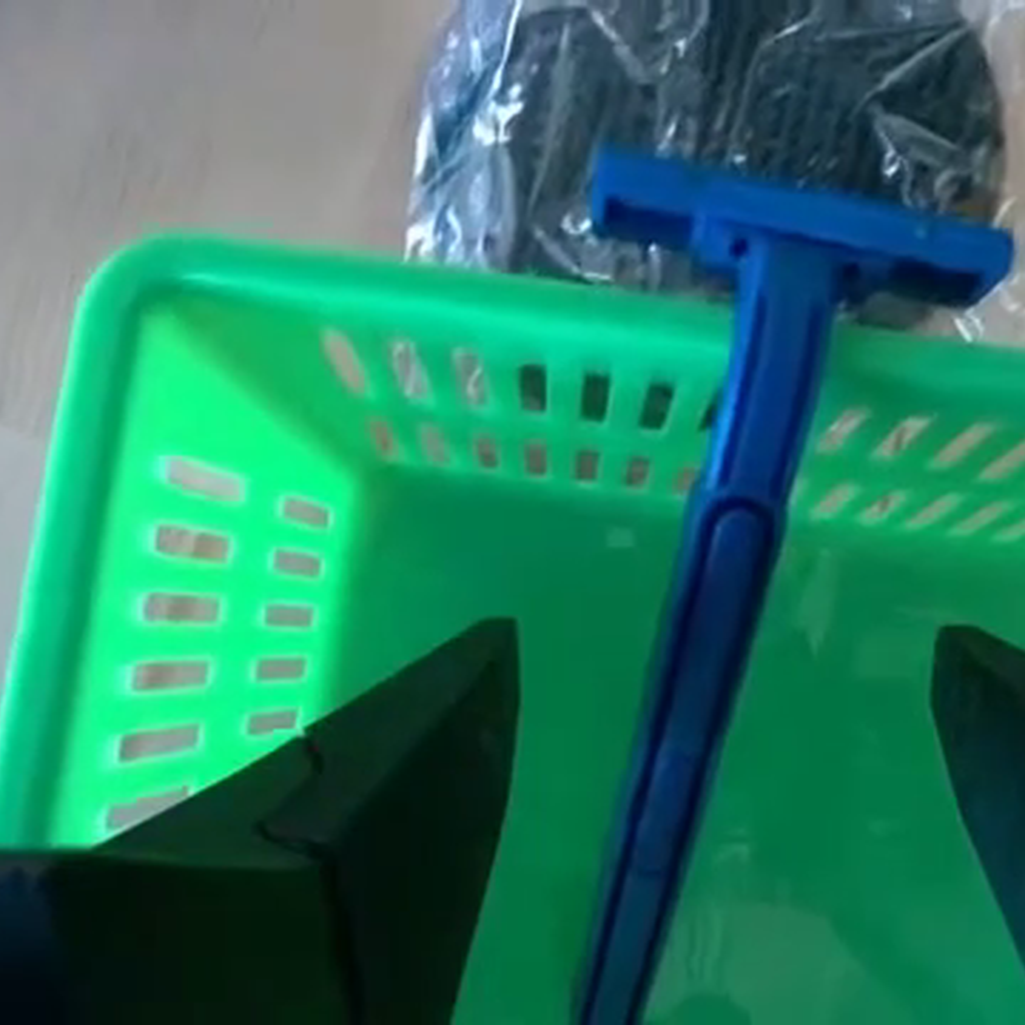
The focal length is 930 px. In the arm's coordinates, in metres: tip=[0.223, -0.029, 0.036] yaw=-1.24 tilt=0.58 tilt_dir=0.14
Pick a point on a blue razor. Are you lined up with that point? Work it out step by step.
Blue razor: pixel (724, 542)
Where the gripper would land: (680, 692)
Gap right in the image ≈ -0.006 m (measured parallel to the ground, though from here the point appears right of the landing spot)
Gap up in the image ≈ 0.010 m
Image right, in the arm's axes = (cos(yaw), sin(yaw)) = (cos(-1.24), sin(-1.24)) = (0.325, -0.946)
Image up, in the arm's axes = (-sin(yaw), cos(yaw)) = (0.946, 0.325)
Move = gap right · image right + gap up · image up = -0.006 · (0.325, -0.946) + 0.010 · (0.946, 0.325) = (0.008, 0.009) m
Goal = tip + move = (0.223, -0.029) + (0.008, 0.009) = (0.231, -0.020) m
Length of the move = √(0.008² + 0.009²) = 0.012 m
Lined up (within 0.02 m)? 0.012 < 0.02, so yes
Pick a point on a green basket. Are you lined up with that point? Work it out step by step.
Green basket: pixel (186, 428)
Where the gripper would land: (680, 692)
Gap right in the image ≈ -0.060 m
Gap up in the image ≈ 0.025 m
Image right, in the arm's axes = (cos(yaw), sin(yaw)) = (cos(-1.24), sin(-1.24)) = (0.325, -0.946)
Image up, in the arm's axes = (-sin(yaw), cos(yaw)) = (0.946, 0.325)
Move = gap right · image right + gap up · image up = -0.060 · (0.325, -0.946) + 0.025 · (0.946, 0.325) = (0.004, 0.065) m
Goal = tip + move = (0.223, -0.029) + (0.004, 0.065) = (0.227, 0.036) m
Length of the move = √(0.004² + 0.065²) = 0.065 m
Lined up (within 0.02 m)? 0.065 ≥ 0.02, so no
